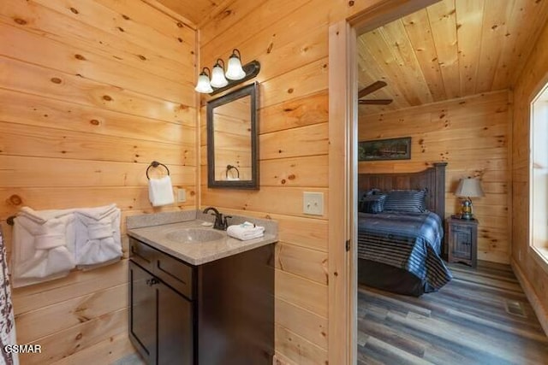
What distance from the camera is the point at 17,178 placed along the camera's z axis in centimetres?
125

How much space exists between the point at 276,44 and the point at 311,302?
148 cm

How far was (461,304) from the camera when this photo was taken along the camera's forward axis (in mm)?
2242

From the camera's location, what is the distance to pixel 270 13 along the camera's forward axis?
4.74 feet

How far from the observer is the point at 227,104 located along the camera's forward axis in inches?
67.9

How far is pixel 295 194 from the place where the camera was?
1315 millimetres

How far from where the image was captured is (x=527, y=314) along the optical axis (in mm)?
2053

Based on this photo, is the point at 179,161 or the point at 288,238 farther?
the point at 179,161

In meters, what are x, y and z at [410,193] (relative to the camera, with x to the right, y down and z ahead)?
(2.23, 0.18, 3.83)

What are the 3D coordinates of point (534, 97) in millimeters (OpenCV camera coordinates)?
(2400, -788, 2158)

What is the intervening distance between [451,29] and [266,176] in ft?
6.78

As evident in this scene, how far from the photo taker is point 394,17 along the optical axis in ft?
3.48

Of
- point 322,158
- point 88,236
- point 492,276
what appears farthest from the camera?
point 492,276

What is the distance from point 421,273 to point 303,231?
5.76ft

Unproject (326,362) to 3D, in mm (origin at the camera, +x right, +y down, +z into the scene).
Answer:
(266, 911, 1183)

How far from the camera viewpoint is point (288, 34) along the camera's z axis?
135 centimetres

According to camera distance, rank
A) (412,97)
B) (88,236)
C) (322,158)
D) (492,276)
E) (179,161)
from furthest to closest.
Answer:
1. (412,97)
2. (492,276)
3. (179,161)
4. (88,236)
5. (322,158)

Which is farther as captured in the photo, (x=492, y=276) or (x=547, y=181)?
(x=492, y=276)

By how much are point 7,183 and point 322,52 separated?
1.77 meters

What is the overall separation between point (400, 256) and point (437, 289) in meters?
0.61

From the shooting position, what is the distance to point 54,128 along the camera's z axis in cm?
135

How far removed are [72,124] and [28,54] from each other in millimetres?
394
